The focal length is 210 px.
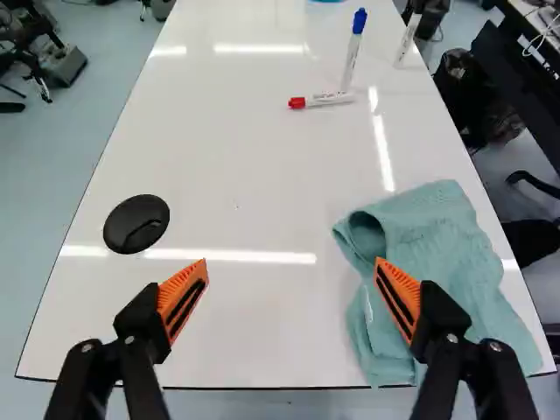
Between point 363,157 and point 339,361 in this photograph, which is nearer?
point 339,361

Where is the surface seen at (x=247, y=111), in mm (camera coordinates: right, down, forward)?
(-73, -193, 381)

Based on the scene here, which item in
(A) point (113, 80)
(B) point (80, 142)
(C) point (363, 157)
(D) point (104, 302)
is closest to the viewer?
(D) point (104, 302)

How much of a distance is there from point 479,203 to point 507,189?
56.04 inches

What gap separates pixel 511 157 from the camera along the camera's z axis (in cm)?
133.9

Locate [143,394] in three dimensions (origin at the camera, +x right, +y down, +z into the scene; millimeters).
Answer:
(-58, 71, 82)

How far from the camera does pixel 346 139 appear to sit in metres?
0.352

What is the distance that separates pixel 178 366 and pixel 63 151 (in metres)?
1.914

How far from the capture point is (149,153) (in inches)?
13.59

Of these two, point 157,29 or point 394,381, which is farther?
point 157,29

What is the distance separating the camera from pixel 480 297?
0.205 meters

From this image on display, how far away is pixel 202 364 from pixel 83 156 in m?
1.782

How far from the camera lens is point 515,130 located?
128.5 centimetres

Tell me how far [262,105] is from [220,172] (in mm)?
161

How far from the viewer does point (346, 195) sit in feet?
1.008

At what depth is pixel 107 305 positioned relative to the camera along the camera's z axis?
24.9cm

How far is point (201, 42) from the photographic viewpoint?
47.3 centimetres

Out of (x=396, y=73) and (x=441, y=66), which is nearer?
(x=396, y=73)

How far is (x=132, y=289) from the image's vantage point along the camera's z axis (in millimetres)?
257

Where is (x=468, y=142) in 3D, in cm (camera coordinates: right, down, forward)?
(120.5, -50.1, 137.3)

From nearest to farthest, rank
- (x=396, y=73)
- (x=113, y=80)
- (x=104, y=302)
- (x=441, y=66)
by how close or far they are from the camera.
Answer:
1. (x=104, y=302)
2. (x=396, y=73)
3. (x=441, y=66)
4. (x=113, y=80)

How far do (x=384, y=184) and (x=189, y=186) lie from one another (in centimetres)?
29.5

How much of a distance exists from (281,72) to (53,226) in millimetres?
1526
